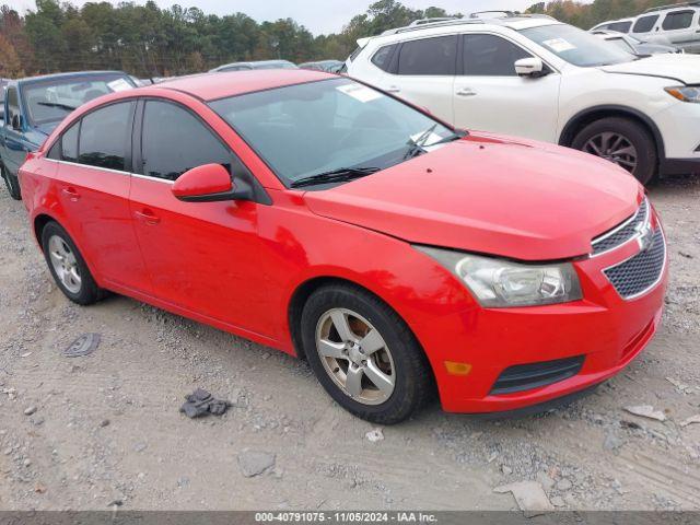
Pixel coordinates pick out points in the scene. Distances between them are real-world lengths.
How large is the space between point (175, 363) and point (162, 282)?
525 mm

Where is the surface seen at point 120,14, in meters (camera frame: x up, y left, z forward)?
(23.11, 21.37, 55.28)

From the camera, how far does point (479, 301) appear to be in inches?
92.4

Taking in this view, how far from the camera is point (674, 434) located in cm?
264

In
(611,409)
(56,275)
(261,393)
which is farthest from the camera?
(56,275)

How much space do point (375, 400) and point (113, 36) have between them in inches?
2323

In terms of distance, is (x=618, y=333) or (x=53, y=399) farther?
(x=53, y=399)

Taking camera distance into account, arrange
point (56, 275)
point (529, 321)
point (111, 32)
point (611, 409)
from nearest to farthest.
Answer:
point (529, 321)
point (611, 409)
point (56, 275)
point (111, 32)

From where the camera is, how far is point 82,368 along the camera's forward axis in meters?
3.85

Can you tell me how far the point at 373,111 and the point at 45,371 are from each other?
2713mm

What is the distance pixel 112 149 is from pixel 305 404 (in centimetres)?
214

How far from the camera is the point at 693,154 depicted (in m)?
5.46

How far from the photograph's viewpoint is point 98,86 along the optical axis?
338 inches

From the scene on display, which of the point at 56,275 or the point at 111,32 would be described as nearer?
the point at 56,275

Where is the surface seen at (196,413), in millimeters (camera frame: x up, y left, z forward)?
(-821, 833, 3211)

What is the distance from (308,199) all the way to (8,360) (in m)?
2.65

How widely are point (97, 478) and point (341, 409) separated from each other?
48.1 inches

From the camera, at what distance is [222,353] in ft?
12.5

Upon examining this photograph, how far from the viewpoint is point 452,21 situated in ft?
23.1

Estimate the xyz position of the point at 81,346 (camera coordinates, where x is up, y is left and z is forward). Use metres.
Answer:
(-0.59, 1.88, 4.15)

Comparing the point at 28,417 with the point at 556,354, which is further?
the point at 28,417

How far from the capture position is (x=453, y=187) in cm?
278

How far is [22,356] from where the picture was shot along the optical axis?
410 centimetres
